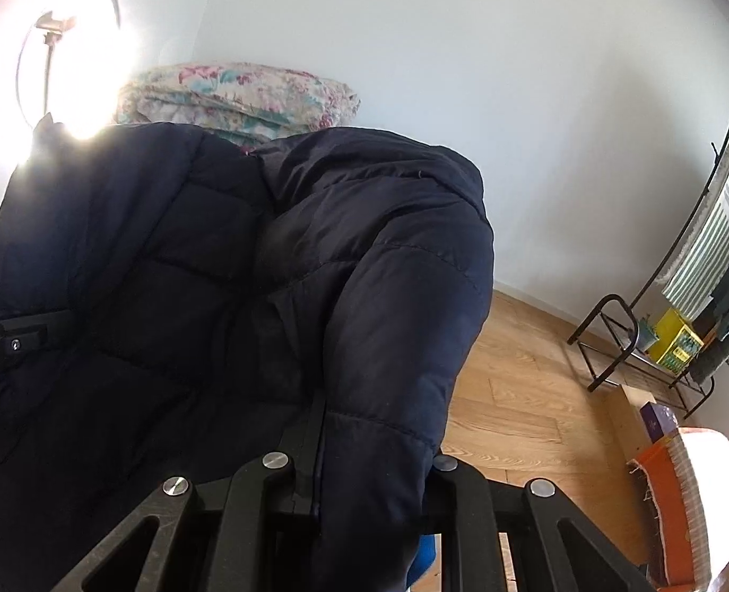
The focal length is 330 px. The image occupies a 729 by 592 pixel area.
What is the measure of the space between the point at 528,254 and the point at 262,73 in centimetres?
132.6

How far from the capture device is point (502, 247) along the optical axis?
1410 millimetres

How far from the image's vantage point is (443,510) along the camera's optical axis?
0.217 ft

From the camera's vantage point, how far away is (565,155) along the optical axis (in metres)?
1.114

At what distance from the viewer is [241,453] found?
121 millimetres

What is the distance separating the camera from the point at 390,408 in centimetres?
8.3

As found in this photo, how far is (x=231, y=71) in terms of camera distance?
25.79 inches

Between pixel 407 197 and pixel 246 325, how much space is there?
0.099 metres

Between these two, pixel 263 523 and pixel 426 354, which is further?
pixel 426 354

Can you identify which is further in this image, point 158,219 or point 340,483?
point 158,219

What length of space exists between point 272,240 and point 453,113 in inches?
47.82

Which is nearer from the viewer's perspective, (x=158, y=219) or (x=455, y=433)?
(x=158, y=219)

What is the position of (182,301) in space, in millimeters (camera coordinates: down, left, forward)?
(2, 94, 151)

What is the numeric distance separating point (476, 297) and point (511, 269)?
1521 mm

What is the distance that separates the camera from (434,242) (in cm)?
11.5

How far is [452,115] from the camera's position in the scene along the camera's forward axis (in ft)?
3.618

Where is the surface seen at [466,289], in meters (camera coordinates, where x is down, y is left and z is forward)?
(-0.002, -0.035, 0.109)

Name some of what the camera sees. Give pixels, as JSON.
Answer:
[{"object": "drying rack", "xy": [677, 235]}, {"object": "ring light", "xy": [70, 52]}]
